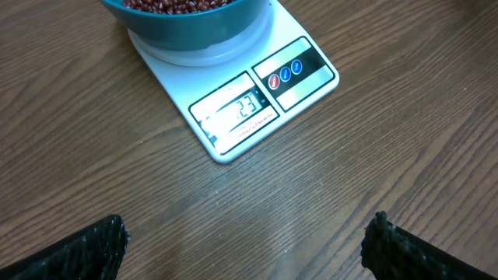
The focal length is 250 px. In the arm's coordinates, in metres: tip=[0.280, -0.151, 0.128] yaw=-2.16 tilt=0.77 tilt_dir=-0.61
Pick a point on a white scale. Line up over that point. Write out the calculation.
White scale: pixel (241, 85)
Going straight down, the gripper lands at: (244, 225)
Gap right in the image ≈ -0.005 m
Gap up in the image ≈ 0.128 m
Image right, in the arm's axes = (cos(yaw), sin(yaw)) = (cos(-2.16), sin(-2.16)) = (-0.556, -0.831)
Image up, in the arm's axes = (-sin(yaw), cos(yaw)) = (0.831, -0.556)
Move = gap right * image right + gap up * image up = -0.005 * (-0.556, -0.831) + 0.128 * (0.831, -0.556) = (0.109, -0.067) m
Target = tip + move = (0.280, -0.151) + (0.109, -0.067) = (0.389, -0.218) m
Length of the move = sqrt(0.109^2 + (-0.067)^2) = 0.128 m
Already lined up (within 0.02 m)? 0.128 >= 0.02, so no
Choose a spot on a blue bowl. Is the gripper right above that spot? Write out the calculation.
Blue bowl: pixel (191, 31)
Going straight down, the gripper lands at: (244, 225)
Gap right in the image ≈ -0.042 m
Gap up in the image ≈ 0.134 m
Image right, in the arm's axes = (cos(yaw), sin(yaw)) = (cos(-2.16), sin(-2.16)) = (-0.556, -0.831)
Image up, in the arm's axes = (-sin(yaw), cos(yaw)) = (0.831, -0.556)
Move = gap right * image right + gap up * image up = -0.042 * (-0.556, -0.831) + 0.134 * (0.831, -0.556) = (0.135, -0.040) m
Target = tip + move = (0.280, -0.151) + (0.135, -0.040) = (0.415, -0.191) m
Length of the move = sqrt(0.135^2 + (-0.040)^2) = 0.141 m
Lined up (within 0.02 m)? 0.141 >= 0.02, so no
